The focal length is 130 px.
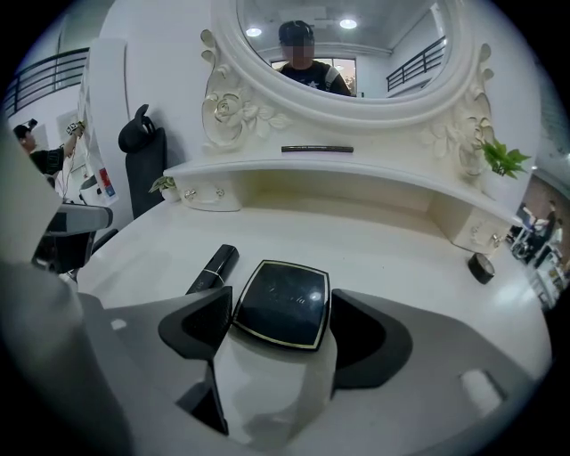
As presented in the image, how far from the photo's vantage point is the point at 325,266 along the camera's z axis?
0.137 m

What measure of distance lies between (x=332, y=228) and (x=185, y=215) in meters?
0.283

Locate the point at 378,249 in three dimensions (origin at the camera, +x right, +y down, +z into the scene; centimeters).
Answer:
(12.0, 3.1, 14.8)

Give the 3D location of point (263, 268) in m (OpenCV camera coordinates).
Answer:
(-0.018, 0.039, 0.116)

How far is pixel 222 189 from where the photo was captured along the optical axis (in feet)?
0.697

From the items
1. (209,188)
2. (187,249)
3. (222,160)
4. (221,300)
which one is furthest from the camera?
(209,188)

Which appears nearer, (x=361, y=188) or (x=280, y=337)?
(x=280, y=337)

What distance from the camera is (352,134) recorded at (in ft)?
0.646

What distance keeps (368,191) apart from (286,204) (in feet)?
0.541

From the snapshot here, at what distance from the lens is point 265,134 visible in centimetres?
24.4

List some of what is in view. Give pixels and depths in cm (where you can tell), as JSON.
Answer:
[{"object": "small round pot", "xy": [481, 266]}, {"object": "black lipstick", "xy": [211, 268], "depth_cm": 11.5}, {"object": "ornate mirror", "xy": [338, 63]}, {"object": "thin dark pencil", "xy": [318, 149], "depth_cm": 21.1}, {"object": "black square compact", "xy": [283, 293], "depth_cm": 9.6}]

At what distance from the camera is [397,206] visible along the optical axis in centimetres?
22.6

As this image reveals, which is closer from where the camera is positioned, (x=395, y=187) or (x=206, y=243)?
(x=206, y=243)

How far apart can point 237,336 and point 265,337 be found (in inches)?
1.33

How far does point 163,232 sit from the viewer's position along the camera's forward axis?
0.202 metres

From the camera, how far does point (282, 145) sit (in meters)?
0.248

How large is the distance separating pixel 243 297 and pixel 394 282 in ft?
0.482

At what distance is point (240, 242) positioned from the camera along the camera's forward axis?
0.175 meters
